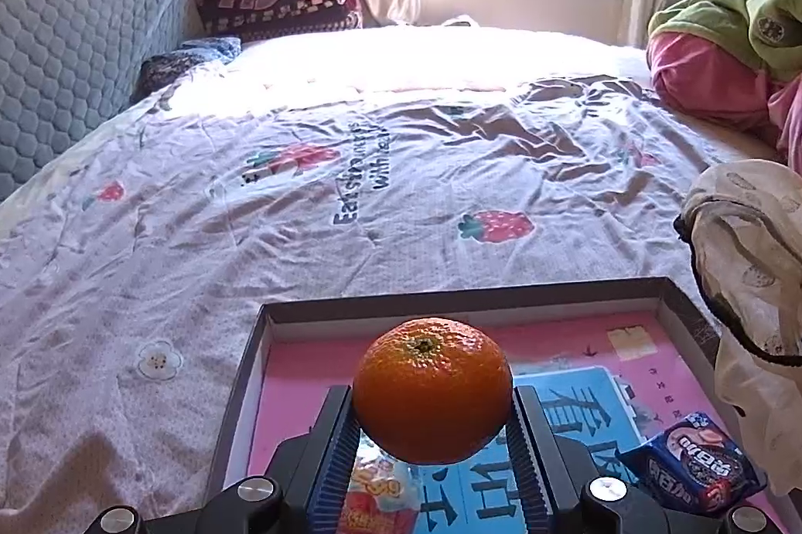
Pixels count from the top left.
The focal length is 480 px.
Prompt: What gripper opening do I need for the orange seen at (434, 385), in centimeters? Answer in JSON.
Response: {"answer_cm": 3.7}

